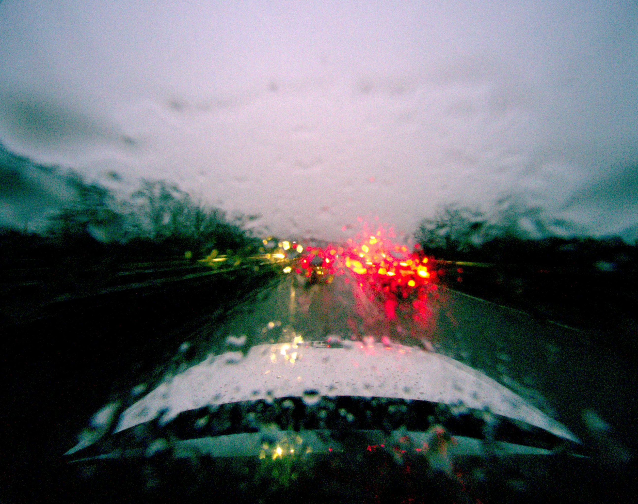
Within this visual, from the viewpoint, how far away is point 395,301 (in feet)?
28.9

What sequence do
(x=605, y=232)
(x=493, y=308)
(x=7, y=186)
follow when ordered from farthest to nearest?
(x=7, y=186), (x=605, y=232), (x=493, y=308)

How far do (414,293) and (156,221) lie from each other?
44.6m

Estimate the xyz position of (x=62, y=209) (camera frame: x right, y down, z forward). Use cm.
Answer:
(-3593, -556, 3285)

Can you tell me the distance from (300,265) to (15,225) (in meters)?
43.8

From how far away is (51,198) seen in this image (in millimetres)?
30963

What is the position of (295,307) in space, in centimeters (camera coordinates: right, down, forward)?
(-74, 152, 642)

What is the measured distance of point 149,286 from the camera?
5.77 m

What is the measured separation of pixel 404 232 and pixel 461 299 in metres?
2.91

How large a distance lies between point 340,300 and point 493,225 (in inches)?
570

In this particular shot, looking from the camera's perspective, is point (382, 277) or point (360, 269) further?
point (360, 269)

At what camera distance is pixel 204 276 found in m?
7.41

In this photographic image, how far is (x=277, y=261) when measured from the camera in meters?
16.8

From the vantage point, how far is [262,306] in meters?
6.68

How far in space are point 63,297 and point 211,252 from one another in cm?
3203

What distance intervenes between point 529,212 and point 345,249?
44.3 meters

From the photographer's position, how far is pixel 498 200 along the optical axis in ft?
56.2

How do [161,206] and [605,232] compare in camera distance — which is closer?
[605,232]

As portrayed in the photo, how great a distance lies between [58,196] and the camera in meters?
31.5

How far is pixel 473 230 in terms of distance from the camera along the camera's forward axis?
91.7 ft

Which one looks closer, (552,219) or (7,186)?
(552,219)

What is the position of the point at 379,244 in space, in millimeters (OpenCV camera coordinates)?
(4482, -495, 18956)

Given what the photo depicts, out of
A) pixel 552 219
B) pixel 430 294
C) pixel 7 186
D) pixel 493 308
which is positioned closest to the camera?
pixel 493 308
